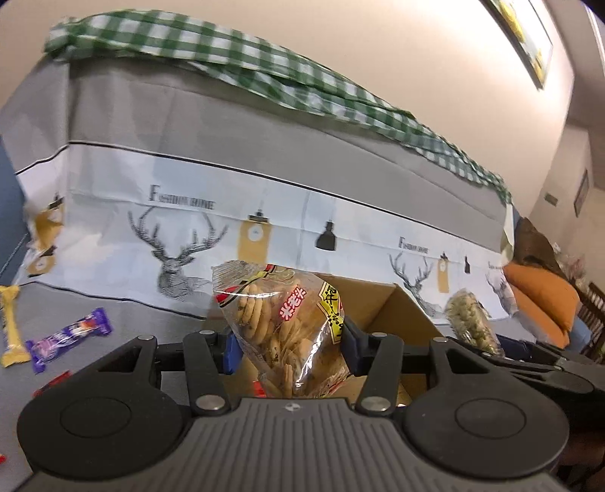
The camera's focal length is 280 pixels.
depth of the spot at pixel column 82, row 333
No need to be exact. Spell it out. twenty-four centimetres
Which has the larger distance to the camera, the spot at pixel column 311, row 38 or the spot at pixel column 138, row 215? the spot at pixel column 311, row 38
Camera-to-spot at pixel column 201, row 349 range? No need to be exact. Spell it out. nine centimetres
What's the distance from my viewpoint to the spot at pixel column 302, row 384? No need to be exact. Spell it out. eleven centimetres
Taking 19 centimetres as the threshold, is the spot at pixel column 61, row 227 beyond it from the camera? yes
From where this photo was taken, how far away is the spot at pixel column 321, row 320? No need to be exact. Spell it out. thirteen centimetres
